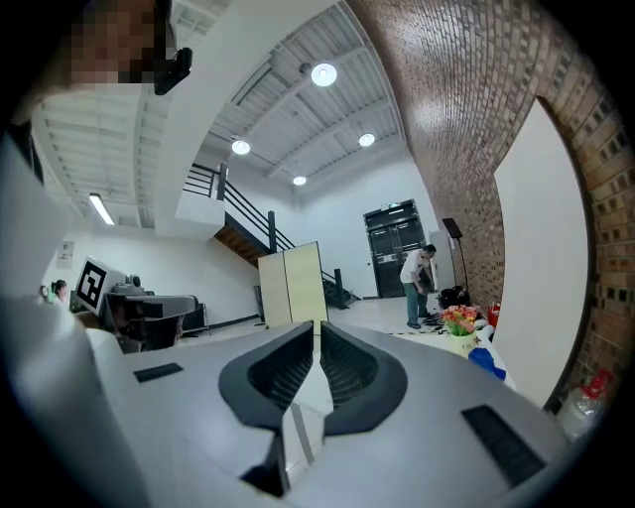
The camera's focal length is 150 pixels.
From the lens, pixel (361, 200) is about 569.3 cm away.
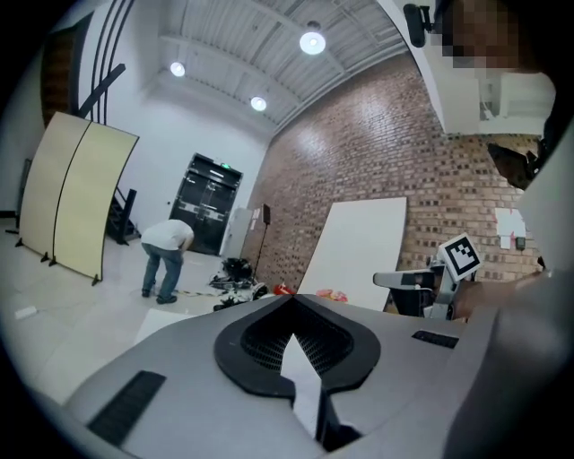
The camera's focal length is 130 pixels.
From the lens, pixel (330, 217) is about 165.8 cm away.
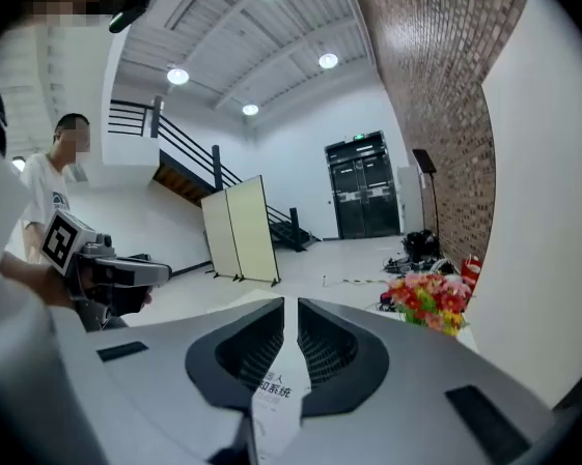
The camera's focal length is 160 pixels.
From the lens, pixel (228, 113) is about 515.1 cm away.
